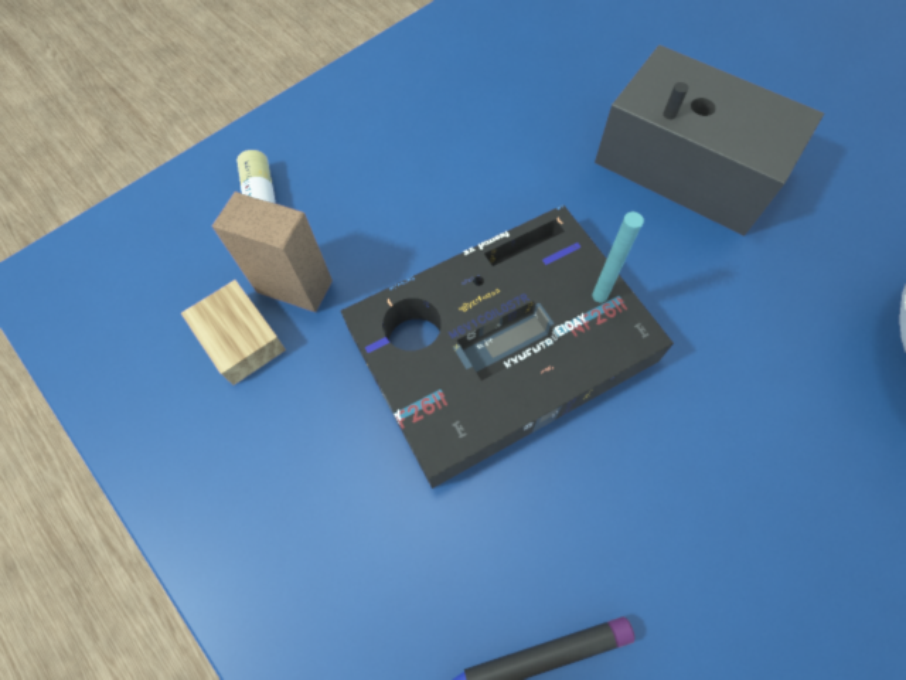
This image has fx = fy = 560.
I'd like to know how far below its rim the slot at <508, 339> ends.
1.1 cm
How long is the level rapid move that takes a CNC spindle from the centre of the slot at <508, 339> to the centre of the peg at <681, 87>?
15.8 cm
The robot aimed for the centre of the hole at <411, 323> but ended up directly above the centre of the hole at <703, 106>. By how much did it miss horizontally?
20.3 cm
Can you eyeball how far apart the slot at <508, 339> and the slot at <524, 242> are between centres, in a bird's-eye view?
5.9 cm
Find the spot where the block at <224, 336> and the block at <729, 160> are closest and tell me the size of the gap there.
22.3 cm
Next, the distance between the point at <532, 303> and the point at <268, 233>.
13.5 cm
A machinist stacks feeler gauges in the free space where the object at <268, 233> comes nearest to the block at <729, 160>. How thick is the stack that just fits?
18.2 cm
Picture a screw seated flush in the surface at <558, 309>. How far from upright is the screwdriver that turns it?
0 deg
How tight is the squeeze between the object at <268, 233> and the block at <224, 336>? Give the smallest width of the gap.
0.6 cm
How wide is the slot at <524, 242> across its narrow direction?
1.0 cm
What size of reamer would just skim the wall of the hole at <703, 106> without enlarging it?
1.4 cm
